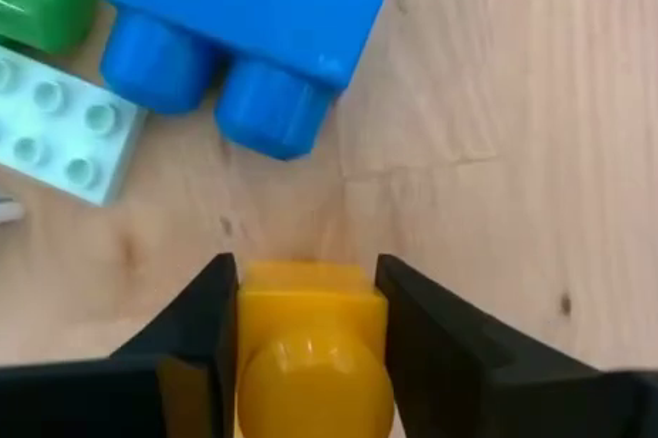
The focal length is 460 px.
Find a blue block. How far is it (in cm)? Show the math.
Pixel: (256, 24)
Edges: (105, 49), (363, 49)
Apparent size = 363 - 105 = 258 px
True size: about 5.8 cm
Depth = focal length * true size / apparent size = 460 * 5.8 / 258 = 10.3 cm
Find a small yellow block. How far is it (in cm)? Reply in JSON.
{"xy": [314, 350], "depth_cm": 7.7}
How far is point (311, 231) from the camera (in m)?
0.134
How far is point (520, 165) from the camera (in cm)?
12.8
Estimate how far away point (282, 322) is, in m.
0.083
